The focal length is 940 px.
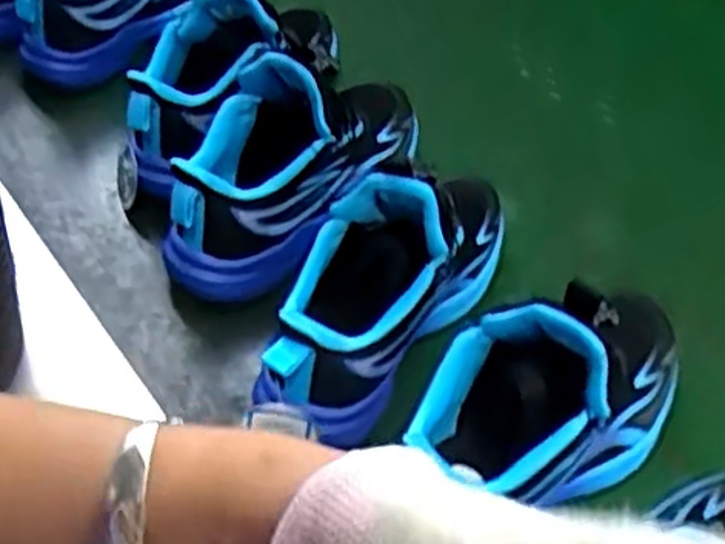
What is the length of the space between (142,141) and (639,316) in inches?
13.30

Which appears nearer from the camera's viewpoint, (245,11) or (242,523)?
(242,523)

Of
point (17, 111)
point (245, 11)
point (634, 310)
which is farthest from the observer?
point (17, 111)

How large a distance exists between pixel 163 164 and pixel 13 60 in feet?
0.802

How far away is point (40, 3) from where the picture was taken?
72.4 cm

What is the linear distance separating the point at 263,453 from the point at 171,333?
38.2 cm

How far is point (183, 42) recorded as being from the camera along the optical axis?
672 mm

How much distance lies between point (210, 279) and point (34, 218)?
0.161 metres

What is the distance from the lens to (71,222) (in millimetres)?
672

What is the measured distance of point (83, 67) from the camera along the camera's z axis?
0.765m

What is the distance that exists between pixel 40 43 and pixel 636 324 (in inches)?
20.02

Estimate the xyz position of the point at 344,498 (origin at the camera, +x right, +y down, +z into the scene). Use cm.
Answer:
(-0.5, 5.4, 22.9)

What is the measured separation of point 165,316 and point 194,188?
0.106 metres

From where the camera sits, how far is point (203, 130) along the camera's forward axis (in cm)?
64.2

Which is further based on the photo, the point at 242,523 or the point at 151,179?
the point at 151,179

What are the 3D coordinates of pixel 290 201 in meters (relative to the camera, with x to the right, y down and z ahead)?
(-0.047, -0.046, 0.601)

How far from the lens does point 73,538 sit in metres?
0.265

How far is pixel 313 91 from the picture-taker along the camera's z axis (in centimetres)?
56.9

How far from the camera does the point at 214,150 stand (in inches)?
24.85

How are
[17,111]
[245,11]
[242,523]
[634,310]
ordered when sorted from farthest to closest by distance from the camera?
[17,111]
[245,11]
[634,310]
[242,523]

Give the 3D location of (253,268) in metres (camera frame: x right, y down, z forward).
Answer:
(-0.072, -0.002, 0.616)

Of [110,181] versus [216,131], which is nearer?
[216,131]

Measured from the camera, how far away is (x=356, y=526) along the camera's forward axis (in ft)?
0.734
